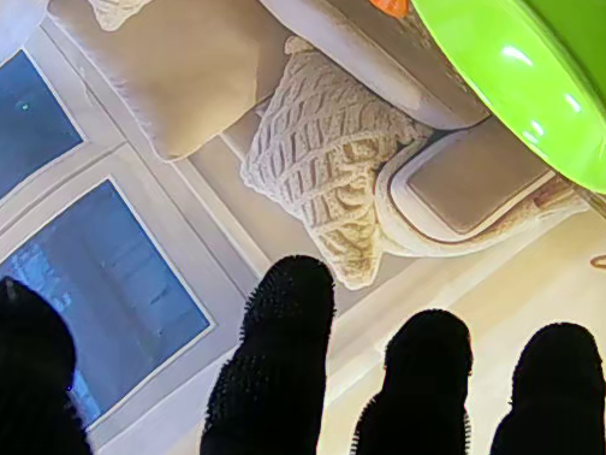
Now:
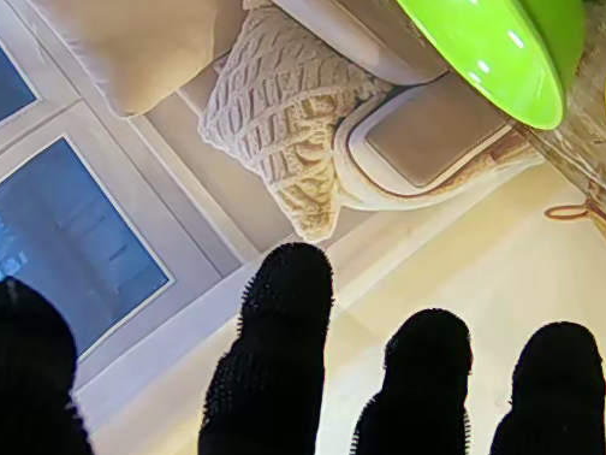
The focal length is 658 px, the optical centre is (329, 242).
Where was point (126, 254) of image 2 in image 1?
[168, 297]
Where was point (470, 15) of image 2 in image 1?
[525, 76]
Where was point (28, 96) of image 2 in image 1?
[75, 138]
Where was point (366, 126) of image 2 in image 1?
[407, 171]
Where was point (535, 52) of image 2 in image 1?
[595, 117]
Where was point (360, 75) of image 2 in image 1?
[401, 119]
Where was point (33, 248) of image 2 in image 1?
[77, 290]
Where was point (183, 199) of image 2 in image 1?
[225, 242]
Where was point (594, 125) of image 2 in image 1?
out of view
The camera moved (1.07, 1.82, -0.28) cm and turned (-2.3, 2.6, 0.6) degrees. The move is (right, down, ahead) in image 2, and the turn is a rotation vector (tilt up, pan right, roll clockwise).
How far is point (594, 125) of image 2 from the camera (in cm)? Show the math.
In image 1: out of view, so can't triangulate
Depth by eye ≈ 40.8 cm
